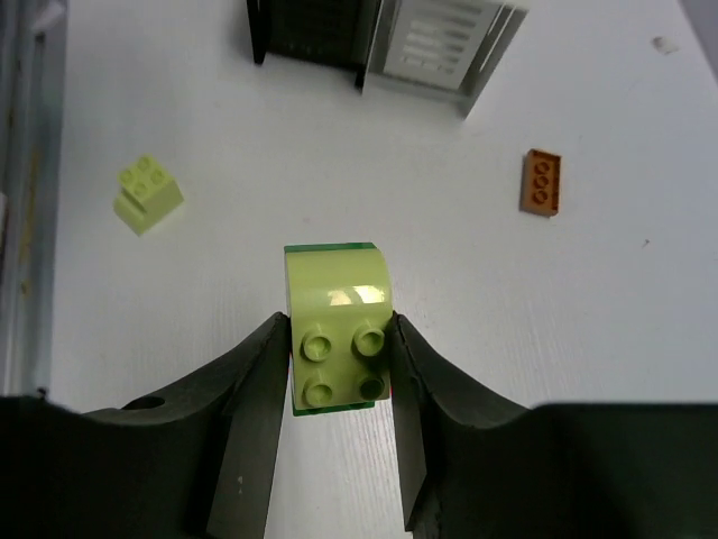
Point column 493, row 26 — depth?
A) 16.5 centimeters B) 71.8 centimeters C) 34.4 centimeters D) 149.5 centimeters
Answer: C
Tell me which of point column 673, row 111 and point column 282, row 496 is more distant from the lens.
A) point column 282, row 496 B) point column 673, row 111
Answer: B
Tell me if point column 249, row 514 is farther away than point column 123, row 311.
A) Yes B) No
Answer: B
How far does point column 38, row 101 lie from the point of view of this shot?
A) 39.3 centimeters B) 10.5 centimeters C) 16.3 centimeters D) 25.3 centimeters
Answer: A
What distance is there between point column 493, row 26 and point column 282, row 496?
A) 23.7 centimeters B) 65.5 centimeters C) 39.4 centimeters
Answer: C
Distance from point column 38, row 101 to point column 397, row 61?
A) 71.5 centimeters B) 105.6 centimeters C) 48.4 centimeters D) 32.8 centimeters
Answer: D
